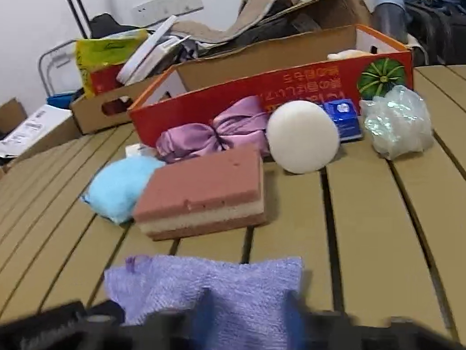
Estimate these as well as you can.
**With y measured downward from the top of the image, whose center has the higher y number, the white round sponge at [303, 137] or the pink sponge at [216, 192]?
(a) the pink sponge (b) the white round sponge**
(a) the pink sponge

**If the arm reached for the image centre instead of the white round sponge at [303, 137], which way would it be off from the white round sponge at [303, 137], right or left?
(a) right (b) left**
(b) left

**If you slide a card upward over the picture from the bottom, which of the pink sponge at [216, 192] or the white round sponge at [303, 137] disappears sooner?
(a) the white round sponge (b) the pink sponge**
(b) the pink sponge

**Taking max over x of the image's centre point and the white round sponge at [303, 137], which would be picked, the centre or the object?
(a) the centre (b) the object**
(b) the object

